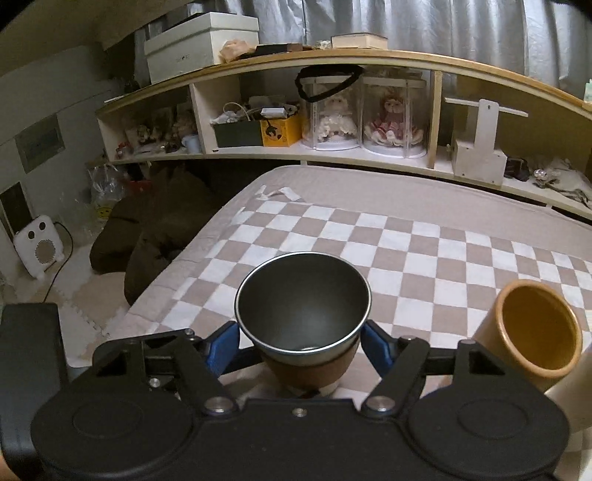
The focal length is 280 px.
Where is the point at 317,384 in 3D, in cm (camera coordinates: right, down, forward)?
(0.9, 7.8, 15.5)

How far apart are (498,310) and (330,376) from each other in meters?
0.10

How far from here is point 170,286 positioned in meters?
0.42

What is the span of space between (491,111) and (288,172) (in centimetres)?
52.5

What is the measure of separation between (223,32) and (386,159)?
613mm

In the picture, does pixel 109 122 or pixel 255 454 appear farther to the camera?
pixel 109 122

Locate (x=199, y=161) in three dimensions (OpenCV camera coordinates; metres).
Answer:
(-0.376, -0.351, 0.922)

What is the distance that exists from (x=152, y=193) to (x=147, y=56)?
51.1 centimetres

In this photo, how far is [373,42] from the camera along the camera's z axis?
50.2cm

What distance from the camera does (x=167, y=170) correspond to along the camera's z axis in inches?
36.08

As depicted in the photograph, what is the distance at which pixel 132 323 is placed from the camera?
36.6cm

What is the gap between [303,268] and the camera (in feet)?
0.58

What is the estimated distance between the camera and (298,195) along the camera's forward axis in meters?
0.54

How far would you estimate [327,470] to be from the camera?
1.46 inches

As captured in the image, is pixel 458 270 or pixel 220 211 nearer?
pixel 458 270

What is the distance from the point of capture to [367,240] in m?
0.36

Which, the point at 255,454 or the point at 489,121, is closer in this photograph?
the point at 255,454

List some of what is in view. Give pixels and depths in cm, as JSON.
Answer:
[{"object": "wooden shelf", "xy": [333, 58], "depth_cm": 52.7}]
